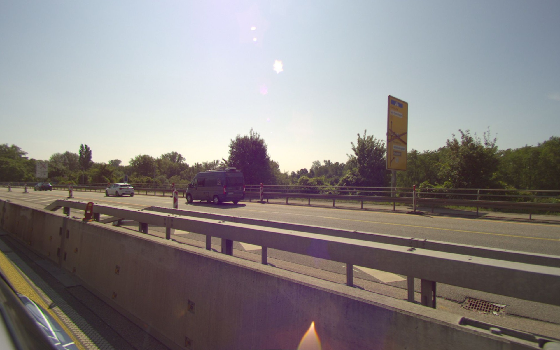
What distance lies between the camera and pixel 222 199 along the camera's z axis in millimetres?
20649

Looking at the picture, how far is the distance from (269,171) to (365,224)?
62.4 ft

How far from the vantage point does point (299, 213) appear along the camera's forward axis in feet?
53.4

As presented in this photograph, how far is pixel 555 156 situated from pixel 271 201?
7857cm

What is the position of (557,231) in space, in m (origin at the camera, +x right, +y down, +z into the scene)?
(9.93, 1.96, 10.26)

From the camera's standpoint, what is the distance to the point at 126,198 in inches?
1233

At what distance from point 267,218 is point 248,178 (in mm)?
7084

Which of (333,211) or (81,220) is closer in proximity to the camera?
(81,220)

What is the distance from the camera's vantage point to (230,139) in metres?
31.7

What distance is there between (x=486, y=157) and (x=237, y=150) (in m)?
21.4

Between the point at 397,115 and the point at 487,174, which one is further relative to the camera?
the point at 397,115

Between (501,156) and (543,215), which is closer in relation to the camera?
(543,215)

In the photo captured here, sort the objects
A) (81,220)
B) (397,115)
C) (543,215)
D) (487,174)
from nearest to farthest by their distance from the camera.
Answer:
(81,220) → (543,215) → (487,174) → (397,115)

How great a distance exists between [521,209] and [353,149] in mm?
13398

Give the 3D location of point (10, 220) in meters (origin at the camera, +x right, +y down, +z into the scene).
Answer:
(-7.14, 1.20, 7.84)

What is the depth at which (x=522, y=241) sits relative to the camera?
8.62 meters

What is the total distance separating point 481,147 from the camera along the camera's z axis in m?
18.6

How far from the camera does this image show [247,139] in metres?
31.4

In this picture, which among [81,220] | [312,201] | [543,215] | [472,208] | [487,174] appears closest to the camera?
[81,220]

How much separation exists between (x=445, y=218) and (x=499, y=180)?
8.25 meters

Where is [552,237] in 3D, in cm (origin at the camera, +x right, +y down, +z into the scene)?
(871, 194, 917)

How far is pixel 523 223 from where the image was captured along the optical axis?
1206 cm

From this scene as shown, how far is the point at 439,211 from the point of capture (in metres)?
16.6
